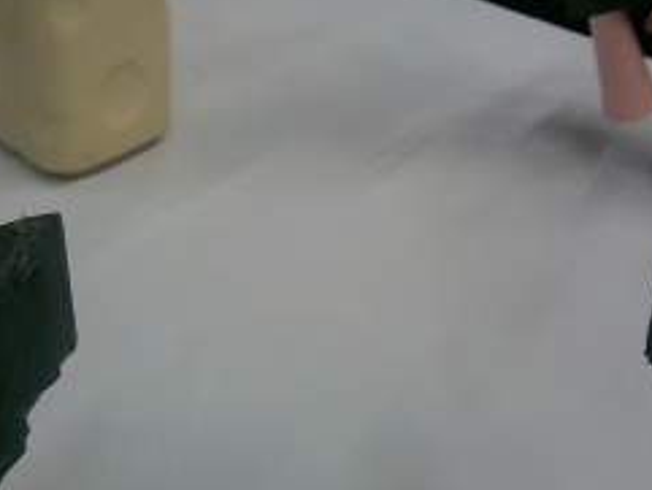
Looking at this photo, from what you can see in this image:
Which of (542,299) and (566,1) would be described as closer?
(542,299)

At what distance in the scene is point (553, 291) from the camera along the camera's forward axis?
0.29 metres

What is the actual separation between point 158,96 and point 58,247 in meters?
0.23

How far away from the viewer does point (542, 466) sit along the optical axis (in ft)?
0.70

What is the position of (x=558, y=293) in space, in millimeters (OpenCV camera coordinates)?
(111, 23, 286)

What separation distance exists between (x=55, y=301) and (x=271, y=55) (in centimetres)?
38.1

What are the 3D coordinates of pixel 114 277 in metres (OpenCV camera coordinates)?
(-0.090, 0.014, 0.247)

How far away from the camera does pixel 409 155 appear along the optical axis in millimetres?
359

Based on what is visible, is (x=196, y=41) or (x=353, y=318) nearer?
(x=353, y=318)

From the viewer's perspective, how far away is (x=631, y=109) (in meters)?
0.34

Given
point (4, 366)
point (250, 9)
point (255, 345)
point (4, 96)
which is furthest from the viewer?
point (250, 9)

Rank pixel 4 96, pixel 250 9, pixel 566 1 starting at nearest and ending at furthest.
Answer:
pixel 4 96
pixel 566 1
pixel 250 9

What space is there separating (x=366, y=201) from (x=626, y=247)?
0.14 m

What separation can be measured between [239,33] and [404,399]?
33.8cm

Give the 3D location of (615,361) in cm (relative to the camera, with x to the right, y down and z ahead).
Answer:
(12.4, 5.0, 25.9)

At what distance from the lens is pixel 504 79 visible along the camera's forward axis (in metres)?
0.47

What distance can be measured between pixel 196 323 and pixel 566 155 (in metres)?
0.28

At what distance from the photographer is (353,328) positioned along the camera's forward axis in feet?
0.81

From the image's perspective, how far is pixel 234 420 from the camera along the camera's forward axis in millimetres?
207

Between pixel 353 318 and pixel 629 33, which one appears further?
pixel 629 33

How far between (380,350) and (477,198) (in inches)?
5.23

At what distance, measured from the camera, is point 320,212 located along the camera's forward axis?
11.91 inches

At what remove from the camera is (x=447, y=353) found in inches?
9.72
